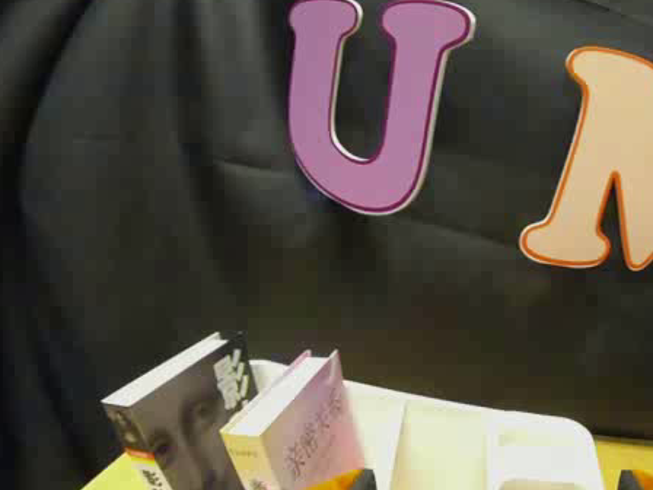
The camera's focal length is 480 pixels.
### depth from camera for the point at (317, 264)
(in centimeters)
61.8

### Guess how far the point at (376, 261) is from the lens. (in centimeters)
58.9

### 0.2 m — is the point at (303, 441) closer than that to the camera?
No

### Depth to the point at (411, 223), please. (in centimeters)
55.8

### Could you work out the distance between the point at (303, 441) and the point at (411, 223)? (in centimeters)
34.0

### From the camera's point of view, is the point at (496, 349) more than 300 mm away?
Yes

